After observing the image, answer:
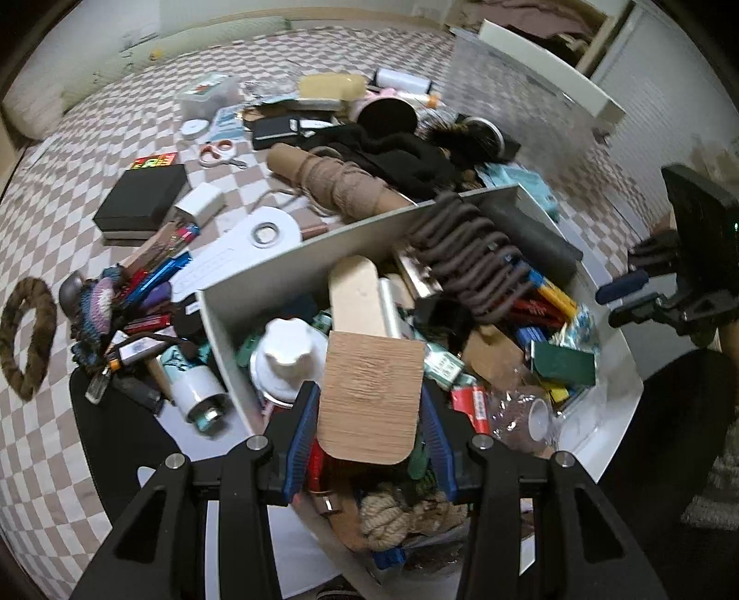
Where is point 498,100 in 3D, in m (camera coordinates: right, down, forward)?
(0.394, -0.643, 0.596)

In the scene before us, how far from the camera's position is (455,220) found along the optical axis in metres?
0.175

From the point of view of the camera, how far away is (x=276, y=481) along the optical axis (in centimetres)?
6.5

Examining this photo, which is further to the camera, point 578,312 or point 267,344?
point 578,312

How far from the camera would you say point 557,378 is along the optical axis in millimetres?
158

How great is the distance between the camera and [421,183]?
0.947ft

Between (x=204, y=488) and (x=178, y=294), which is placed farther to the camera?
(x=178, y=294)

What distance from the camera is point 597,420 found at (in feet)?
0.595

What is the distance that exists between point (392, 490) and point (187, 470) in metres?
0.110

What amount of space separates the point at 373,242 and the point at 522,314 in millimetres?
117

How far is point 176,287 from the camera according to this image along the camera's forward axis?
0.225m

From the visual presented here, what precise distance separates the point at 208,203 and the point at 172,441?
24.2cm

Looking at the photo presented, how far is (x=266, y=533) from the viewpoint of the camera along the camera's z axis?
0.162 ft

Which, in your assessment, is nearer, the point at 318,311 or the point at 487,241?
the point at 487,241

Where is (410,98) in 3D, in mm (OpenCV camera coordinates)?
(83, -413, 417)

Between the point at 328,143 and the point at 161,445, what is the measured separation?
15.30 inches

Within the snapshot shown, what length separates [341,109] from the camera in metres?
0.344

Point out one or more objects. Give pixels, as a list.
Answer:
- checked bed (139, 129)
